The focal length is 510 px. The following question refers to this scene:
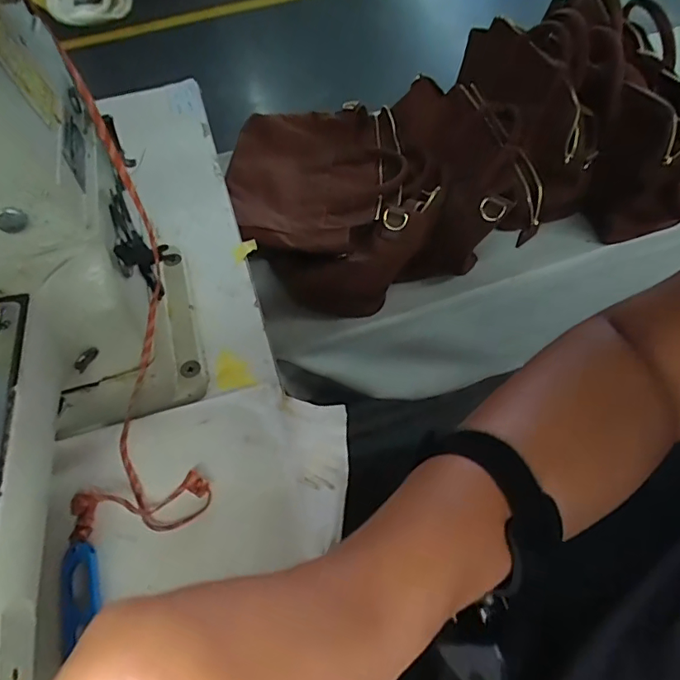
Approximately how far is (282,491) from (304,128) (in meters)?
0.600

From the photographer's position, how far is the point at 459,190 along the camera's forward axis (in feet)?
2.066

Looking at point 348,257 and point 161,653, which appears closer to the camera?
point 161,653

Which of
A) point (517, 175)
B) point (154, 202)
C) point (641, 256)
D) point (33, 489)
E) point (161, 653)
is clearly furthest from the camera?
point (641, 256)

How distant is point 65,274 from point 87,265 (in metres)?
0.012

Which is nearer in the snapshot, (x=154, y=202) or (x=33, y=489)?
(x=33, y=489)

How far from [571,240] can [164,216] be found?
1.817ft

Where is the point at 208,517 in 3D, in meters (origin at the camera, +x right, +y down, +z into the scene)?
(-0.082, 0.110, 0.325)

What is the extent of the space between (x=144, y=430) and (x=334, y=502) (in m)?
0.139

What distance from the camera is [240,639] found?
155mm

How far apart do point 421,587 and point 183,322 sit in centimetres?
30.1

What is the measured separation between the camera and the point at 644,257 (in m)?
0.777

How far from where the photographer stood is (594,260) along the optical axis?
2.435 feet

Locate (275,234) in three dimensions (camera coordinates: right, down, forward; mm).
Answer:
(-84, -138, 653)

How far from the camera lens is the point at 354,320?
2.250ft

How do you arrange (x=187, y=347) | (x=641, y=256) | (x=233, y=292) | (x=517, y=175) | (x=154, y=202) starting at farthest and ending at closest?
(x=641, y=256) → (x=517, y=175) → (x=154, y=202) → (x=233, y=292) → (x=187, y=347)

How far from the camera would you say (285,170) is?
731 millimetres

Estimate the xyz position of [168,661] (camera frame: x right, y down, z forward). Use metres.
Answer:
(-0.048, 0.089, 0.148)

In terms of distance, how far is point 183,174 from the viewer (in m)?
0.542

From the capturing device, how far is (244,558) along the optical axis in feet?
1.046

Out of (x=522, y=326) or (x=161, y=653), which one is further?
(x=522, y=326)

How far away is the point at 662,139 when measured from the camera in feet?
1.934

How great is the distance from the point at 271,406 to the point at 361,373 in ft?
1.214
